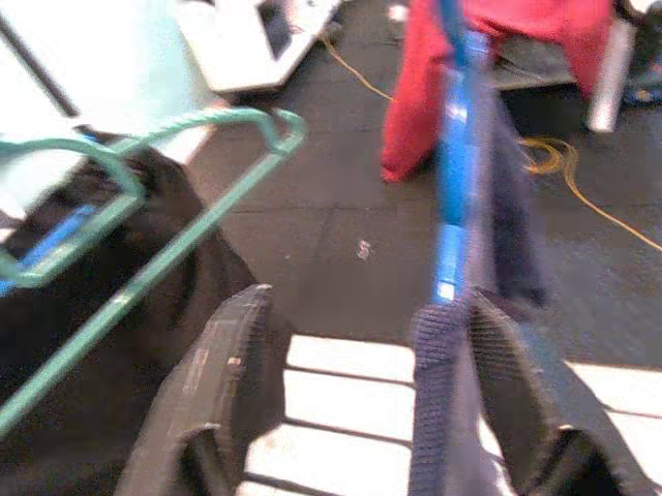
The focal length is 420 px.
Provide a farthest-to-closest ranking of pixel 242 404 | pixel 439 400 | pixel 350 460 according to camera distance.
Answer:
pixel 350 460 > pixel 439 400 > pixel 242 404

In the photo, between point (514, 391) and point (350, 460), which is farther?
point (350, 460)

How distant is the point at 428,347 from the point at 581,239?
106.5 cm

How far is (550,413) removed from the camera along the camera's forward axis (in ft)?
0.221

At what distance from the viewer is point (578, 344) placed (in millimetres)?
845

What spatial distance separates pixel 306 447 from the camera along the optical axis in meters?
0.890

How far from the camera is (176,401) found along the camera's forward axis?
7.3cm

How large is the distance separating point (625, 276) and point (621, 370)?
222 mm

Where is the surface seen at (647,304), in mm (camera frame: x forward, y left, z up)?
(855, -644, -127)

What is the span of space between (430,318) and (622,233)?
109.6 centimetres

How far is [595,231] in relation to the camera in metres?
1.004

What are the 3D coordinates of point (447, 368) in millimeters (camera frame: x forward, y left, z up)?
(104, -29, -31)

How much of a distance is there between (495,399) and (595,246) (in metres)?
1.066

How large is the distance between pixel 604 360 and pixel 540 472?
2.991 feet

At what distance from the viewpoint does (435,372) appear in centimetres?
10.6

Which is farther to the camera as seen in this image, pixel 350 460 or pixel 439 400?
pixel 350 460

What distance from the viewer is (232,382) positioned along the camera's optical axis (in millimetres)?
74

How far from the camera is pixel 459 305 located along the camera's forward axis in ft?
0.334

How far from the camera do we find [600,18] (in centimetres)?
93.2

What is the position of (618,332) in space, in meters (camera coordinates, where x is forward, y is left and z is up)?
(0.837, -0.573, -0.180)

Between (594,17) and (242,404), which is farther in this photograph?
(594,17)

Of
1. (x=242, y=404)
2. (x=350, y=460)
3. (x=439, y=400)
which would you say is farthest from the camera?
(x=350, y=460)
